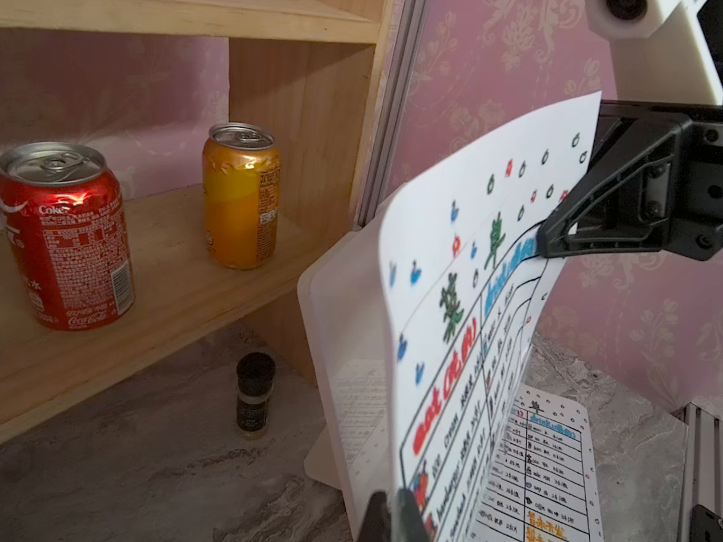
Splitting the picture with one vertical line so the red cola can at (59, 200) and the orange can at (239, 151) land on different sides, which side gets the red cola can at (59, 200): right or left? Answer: left
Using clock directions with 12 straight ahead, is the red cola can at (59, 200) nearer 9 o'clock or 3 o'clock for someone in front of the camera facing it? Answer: 3 o'clock
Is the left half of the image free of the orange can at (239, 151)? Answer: no
